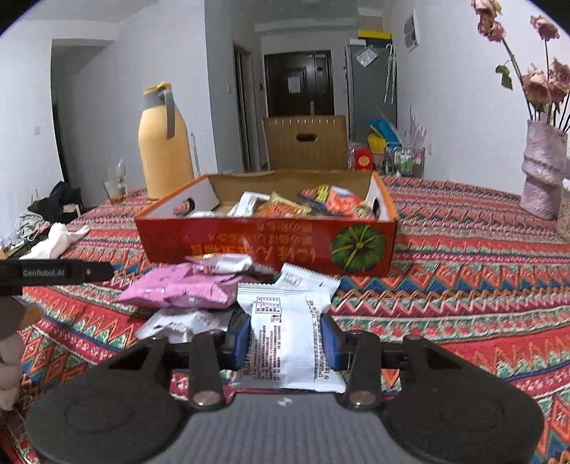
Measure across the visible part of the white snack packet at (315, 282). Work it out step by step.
True span ≈ 5.9 cm
Edge pixels: (281, 274), (337, 288)
Span in pixels = √((337 - 281)² + (288 - 274)²) = 58 px
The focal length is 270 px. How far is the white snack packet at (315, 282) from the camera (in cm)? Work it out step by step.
Depth = focal length × true span / span in pixels = 270 × 5.9 / 58 = 27.5 cm
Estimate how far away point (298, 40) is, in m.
3.45
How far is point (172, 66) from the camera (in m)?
2.16
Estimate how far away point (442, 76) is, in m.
1.14
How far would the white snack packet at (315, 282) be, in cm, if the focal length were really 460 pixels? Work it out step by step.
Depth = focal length × true span / span in pixels = 460 × 5.9 / 58 = 46.8 cm
